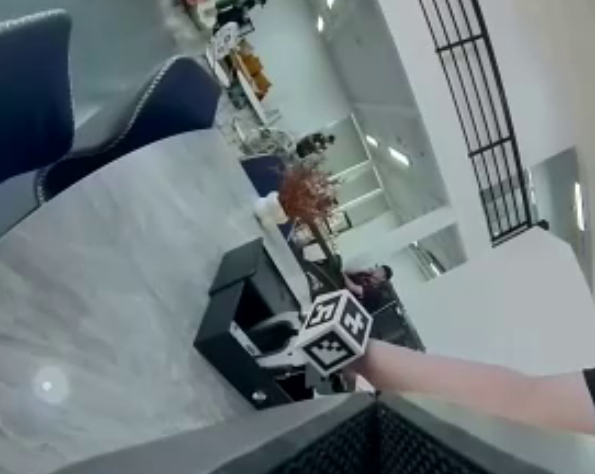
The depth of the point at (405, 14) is 10.9 feet.
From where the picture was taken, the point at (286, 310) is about 2.0 feet away.
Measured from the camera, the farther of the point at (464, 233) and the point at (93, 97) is the point at (464, 233).
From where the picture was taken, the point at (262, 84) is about 20.0 feet away.
